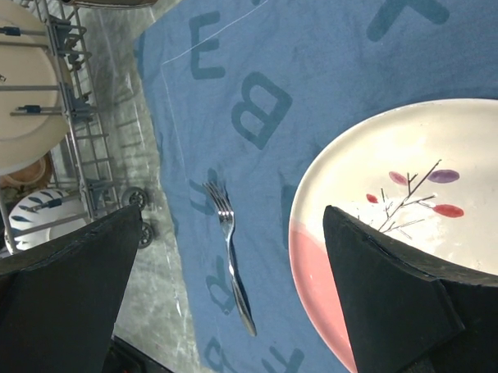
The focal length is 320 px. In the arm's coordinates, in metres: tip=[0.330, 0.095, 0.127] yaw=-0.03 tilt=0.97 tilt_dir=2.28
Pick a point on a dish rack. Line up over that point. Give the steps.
Dish rack: pixel (61, 29)
Where the gripper would land: (341, 177)
Offset right in the picture: about -0.312 m
Offset up in the picture: about 0.133 m
Picture right, in the arm's axes = (cos(yaw), sin(yaw)) = (cos(-0.03), sin(-0.03)) = (1.000, -0.030)
Picture up, in the arm's axes = (-sin(yaw), cos(yaw)) = (0.030, 1.000)
Move = offset right * picture right + offset up * picture up = -0.312 * (1.000, -0.030) + 0.133 * (0.030, 1.000) = (-0.308, 0.142) m
Goal = tip + move = (0.330, 0.095) + (-0.308, 0.142) = (0.022, 0.237) m
Distance to move = sqrt((-0.308)^2 + 0.142^2) = 0.339 m
Lined up already (within 0.02 m)? 0.339 >= 0.02, so no
